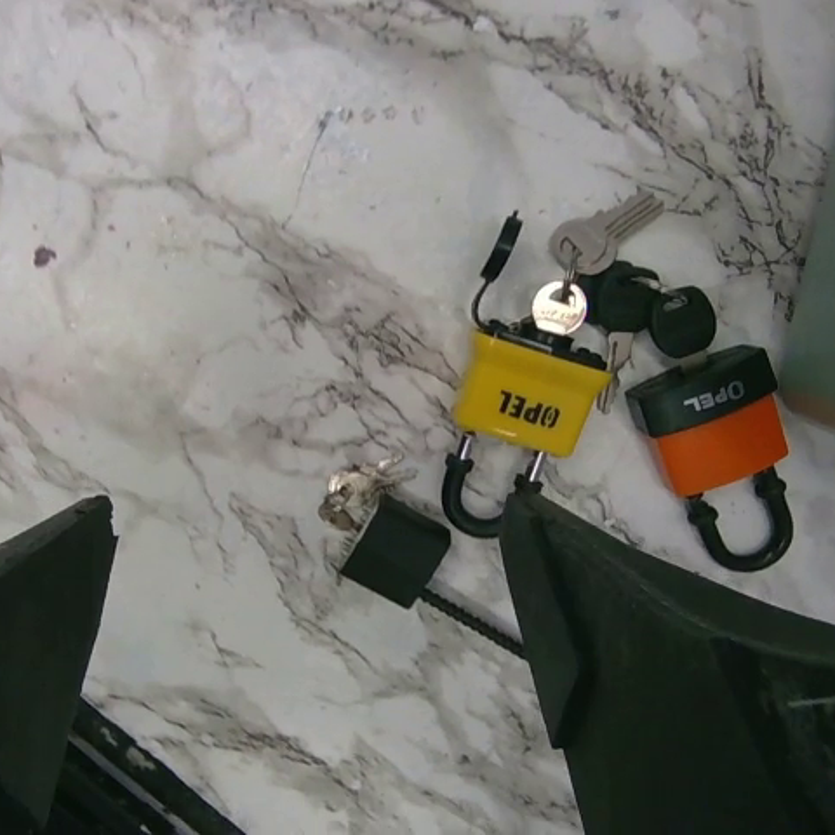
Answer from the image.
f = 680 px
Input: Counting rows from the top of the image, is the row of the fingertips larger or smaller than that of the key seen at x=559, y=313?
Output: larger
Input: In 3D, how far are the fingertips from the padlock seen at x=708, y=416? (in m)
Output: ~0.158 m
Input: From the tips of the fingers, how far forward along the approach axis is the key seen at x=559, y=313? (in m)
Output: ~0.102 m
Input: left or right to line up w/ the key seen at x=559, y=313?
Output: right
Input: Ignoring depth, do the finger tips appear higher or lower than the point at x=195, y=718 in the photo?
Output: higher
